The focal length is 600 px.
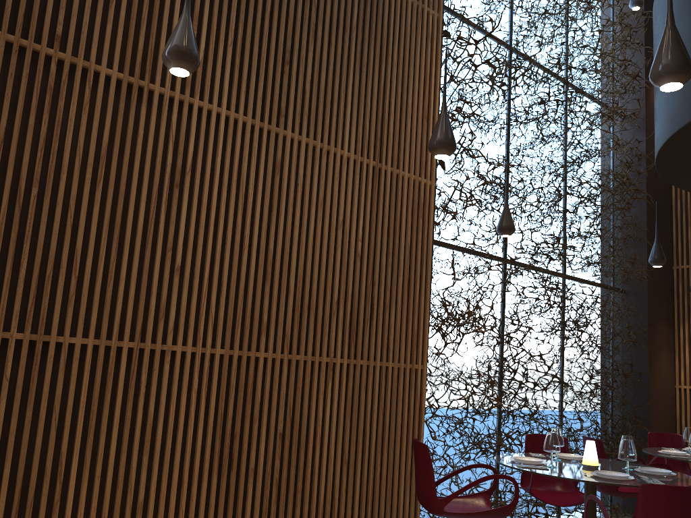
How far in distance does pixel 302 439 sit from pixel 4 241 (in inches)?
107

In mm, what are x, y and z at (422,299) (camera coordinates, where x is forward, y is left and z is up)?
(6059, -776, -244)

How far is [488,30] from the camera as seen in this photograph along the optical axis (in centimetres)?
791

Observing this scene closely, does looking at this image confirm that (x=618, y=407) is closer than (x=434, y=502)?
No

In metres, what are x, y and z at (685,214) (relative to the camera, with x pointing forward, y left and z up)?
(9.79, -5.56, 1.00)

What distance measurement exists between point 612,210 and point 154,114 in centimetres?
749

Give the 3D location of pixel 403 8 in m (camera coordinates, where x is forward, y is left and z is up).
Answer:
(6.24, -0.60, 2.78)

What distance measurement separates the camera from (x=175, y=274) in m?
4.46

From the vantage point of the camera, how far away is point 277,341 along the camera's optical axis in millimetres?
4988

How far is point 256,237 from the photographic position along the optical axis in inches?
194

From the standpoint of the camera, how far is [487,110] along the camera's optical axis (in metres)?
7.75

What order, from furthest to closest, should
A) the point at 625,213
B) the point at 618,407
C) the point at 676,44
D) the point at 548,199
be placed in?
the point at 625,213, the point at 618,407, the point at 548,199, the point at 676,44

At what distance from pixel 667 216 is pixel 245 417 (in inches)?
323

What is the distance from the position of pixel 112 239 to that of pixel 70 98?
1.01m

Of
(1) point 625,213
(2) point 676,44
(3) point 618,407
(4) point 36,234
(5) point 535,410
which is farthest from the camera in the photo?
(1) point 625,213

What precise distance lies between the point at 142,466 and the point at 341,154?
10.4 ft

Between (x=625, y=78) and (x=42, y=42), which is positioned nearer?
(x=42, y=42)

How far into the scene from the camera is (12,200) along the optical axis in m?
3.87

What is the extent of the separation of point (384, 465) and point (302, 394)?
114 centimetres

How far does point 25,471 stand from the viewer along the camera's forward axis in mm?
3796

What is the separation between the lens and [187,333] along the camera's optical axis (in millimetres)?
4513

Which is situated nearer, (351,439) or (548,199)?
(351,439)

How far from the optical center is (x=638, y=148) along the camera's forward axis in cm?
966
